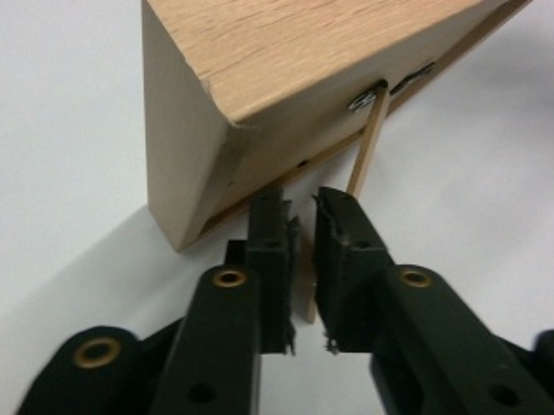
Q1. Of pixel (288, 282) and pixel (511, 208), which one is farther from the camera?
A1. Pixel (511, 208).

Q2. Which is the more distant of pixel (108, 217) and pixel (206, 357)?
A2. Pixel (108, 217).

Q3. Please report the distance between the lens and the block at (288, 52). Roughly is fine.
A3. 62 mm.

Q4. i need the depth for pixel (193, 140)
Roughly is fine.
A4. 72 mm.

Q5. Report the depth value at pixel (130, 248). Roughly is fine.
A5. 163 mm.

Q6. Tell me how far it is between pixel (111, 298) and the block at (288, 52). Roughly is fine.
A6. 128 mm.

